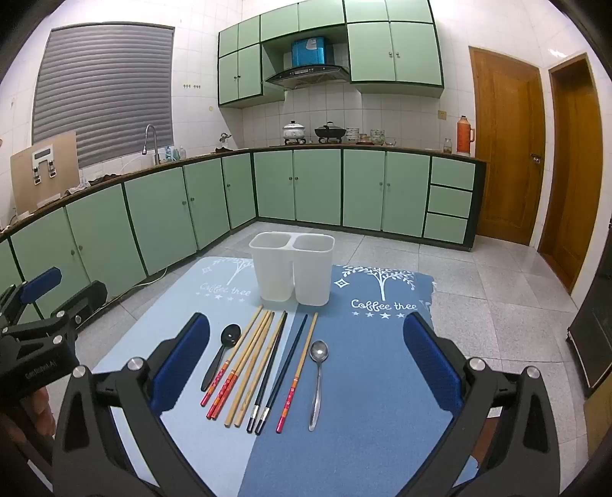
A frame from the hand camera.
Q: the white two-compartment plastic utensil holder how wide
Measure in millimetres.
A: 143 millimeters
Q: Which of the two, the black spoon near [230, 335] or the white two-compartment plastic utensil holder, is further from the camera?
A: The white two-compartment plastic utensil holder
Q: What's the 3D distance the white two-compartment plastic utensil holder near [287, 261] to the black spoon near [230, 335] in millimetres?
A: 168 millimeters
